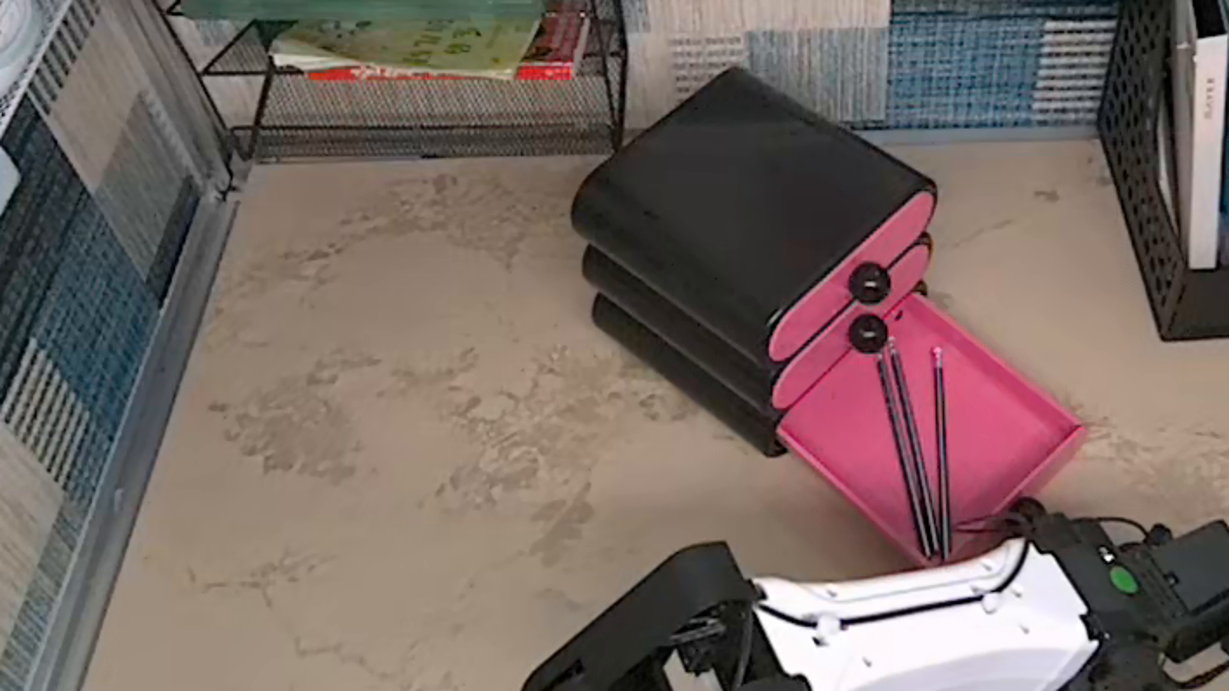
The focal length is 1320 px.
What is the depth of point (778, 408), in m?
0.953
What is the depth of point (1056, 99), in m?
1.253
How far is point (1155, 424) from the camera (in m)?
1.031
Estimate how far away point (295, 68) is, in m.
1.001
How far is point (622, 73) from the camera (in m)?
1.175
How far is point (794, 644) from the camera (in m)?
0.533
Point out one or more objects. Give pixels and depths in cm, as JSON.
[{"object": "pink top drawer", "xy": [868, 259], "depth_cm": 92.9}, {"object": "pink middle drawer", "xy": [825, 348], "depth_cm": 94.8}, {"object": "pink bottom drawer", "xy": [1005, 427], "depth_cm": 101.9}, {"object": "black pink drawer unit", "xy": [782, 297], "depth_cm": 88.6}, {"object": "black mesh shelf rack", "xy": [493, 30], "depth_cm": 104.3}]
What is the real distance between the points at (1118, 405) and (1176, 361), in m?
0.063
